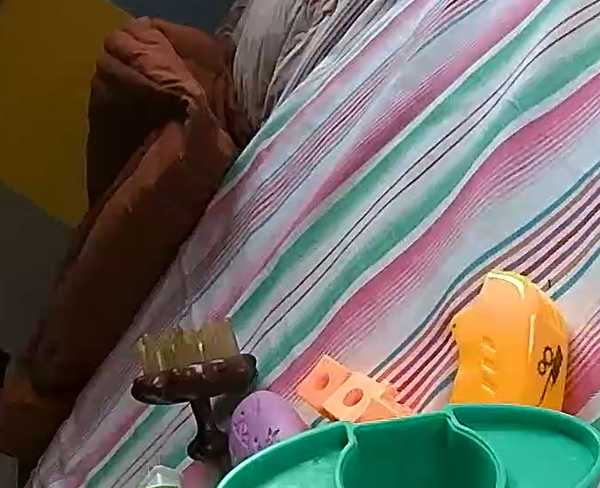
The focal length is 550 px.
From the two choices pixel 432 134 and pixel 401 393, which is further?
pixel 432 134

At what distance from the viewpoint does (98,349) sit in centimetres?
46.4

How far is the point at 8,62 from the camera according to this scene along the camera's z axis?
839 mm

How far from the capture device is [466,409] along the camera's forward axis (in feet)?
0.365

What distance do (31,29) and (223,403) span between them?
82.9cm

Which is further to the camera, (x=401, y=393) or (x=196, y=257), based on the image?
(x=196, y=257)

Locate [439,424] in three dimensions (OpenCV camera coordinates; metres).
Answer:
(0.029, 0.037, 0.107)

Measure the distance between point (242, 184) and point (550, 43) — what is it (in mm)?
233

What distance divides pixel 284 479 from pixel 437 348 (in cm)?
10.9

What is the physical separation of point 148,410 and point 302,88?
25.3 centimetres

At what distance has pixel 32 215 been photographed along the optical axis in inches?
37.79

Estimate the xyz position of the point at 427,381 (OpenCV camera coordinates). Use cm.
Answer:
(4.6, 4.9, 19.0)

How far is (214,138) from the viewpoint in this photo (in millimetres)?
374

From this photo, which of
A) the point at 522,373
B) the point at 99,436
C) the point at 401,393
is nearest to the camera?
the point at 522,373

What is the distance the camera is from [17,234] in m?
0.975

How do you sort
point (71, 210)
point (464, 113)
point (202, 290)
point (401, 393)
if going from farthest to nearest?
point (71, 210)
point (202, 290)
point (464, 113)
point (401, 393)

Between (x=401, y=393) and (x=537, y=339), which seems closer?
(x=537, y=339)

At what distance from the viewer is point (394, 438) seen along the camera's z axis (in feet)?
0.350

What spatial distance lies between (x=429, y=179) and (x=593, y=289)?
0.103 meters

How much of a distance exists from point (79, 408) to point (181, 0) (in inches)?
24.78

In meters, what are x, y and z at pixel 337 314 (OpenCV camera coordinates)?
(0.017, 0.032, 0.249)

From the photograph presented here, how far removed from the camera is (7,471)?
894mm

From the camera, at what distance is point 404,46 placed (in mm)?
320
